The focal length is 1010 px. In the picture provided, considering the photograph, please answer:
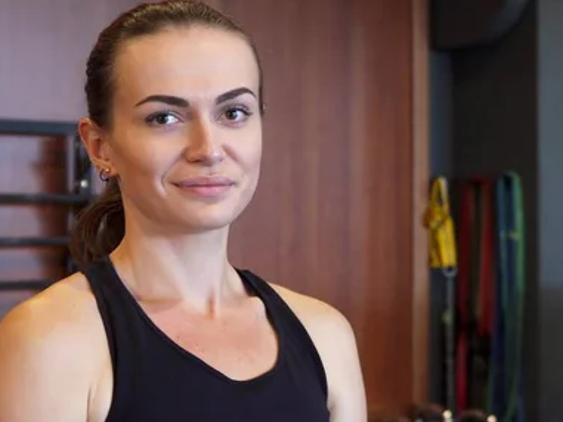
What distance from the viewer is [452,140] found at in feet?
10.5

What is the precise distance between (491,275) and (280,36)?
0.94m

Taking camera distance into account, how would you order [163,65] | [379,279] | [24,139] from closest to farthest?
[163,65] < [24,139] < [379,279]

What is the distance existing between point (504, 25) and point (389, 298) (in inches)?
34.7

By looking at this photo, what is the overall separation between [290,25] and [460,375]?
1.18 metres

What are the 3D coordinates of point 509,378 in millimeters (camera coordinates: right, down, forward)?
(662, 489, 2905)

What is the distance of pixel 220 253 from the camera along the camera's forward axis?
1.07 m

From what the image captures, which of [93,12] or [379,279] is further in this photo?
[379,279]

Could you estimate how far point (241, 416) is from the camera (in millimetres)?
960

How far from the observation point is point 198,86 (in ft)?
3.21

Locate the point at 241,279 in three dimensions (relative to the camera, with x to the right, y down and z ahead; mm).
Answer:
(-45, 78, 1151)

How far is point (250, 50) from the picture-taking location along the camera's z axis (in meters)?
1.06

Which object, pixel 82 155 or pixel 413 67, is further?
pixel 413 67

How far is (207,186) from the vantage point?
983 millimetres

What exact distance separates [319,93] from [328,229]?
1.31 ft

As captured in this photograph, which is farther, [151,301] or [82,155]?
[82,155]

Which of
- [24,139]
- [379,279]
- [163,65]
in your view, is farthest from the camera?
[379,279]

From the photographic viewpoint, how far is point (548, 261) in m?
2.80

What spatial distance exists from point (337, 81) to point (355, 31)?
0.54 feet

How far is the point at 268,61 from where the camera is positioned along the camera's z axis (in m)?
2.84

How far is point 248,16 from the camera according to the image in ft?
9.21

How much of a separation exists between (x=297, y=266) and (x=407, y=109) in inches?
24.0

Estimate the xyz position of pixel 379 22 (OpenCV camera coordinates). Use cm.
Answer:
(30, -57, 304)
